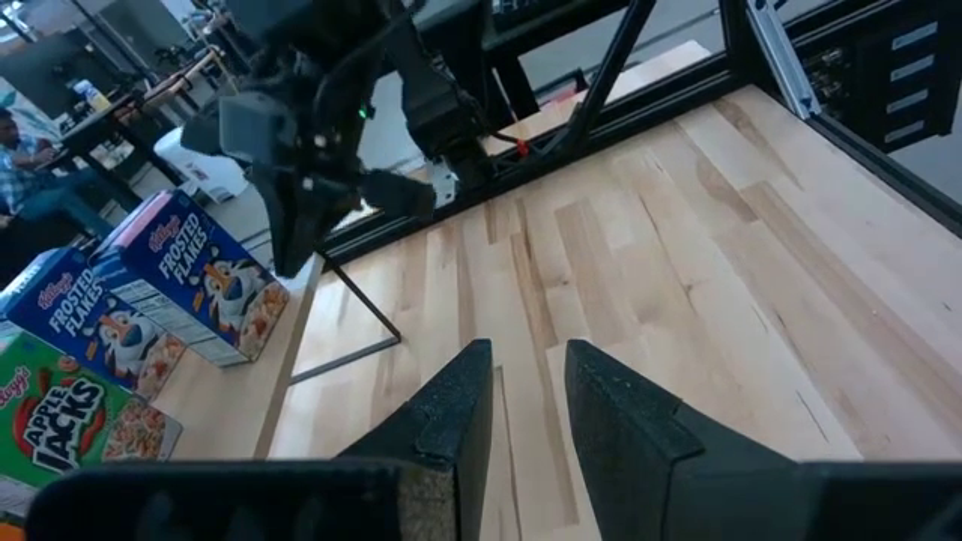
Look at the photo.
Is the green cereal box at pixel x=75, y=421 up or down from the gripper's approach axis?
down
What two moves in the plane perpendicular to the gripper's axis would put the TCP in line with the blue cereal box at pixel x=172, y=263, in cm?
left: 22.7 cm / down: 5.1 cm
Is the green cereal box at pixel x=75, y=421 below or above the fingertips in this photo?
below
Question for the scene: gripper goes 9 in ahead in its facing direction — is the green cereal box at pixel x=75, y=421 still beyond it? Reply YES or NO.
NO
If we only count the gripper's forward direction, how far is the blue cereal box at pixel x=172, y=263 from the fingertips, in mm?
218 mm
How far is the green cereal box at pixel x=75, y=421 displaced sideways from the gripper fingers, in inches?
left: 10.3 in
